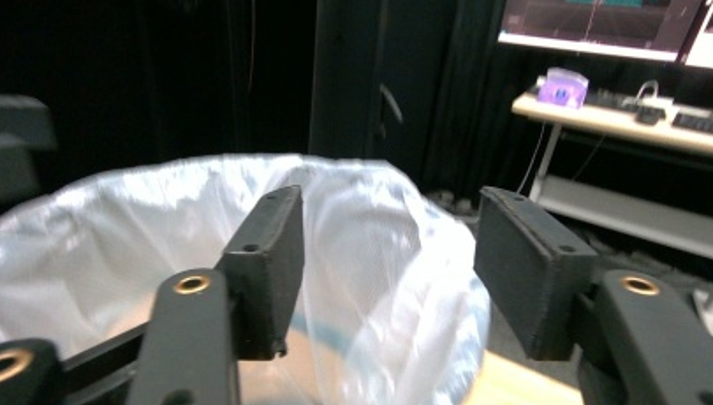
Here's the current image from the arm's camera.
Where along the depth axis is the surface at [113, 370], counting from the camera?
Answer:
6.6 cm
Which one is more distant from the lens: the surface at [370, 150] or the surface at [698, 117]?
Answer:
the surface at [370, 150]
Quick one: depth of the surface at [636, 289]?
Answer:
6.7 cm
what depth is the surface at [507, 182] at
Answer:
195.3 cm
Guess how far the surface at [610, 377] is from the lens.
Answer:
6.5 cm
